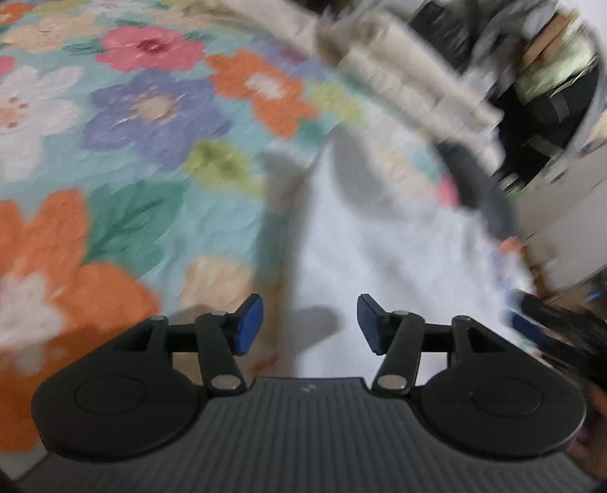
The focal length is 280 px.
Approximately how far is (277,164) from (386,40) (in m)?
0.41

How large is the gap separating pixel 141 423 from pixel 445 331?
0.317ft

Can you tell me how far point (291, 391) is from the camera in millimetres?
58

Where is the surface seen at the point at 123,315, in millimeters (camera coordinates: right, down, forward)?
(-106, 46, 133)

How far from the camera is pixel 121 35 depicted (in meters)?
0.24

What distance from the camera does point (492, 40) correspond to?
852 millimetres

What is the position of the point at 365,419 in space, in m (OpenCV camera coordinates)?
(0.012, 0.038, 0.048)

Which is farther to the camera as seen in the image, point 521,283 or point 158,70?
point 521,283

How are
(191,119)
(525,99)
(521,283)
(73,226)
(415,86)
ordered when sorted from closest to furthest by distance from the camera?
(73,226) → (191,119) → (521,283) → (415,86) → (525,99)

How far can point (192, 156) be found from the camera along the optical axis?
8.30 inches

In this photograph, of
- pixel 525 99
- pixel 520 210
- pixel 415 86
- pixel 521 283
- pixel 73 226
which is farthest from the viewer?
pixel 520 210

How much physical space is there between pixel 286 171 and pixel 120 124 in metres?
0.16

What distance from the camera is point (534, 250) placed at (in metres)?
2.44

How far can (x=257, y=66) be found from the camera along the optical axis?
34.3 cm

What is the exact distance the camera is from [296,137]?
0.978 feet

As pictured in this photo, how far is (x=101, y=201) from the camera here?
15.3 cm

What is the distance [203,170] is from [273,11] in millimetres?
470

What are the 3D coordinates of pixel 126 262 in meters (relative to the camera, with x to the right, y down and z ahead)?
(-0.111, 0.017, 0.148)

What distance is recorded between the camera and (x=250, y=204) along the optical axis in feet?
0.72

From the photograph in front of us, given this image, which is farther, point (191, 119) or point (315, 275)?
point (191, 119)

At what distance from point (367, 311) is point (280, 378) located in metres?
0.07

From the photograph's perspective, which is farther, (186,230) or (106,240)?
(186,230)

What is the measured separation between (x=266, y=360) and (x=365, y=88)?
0.52 m
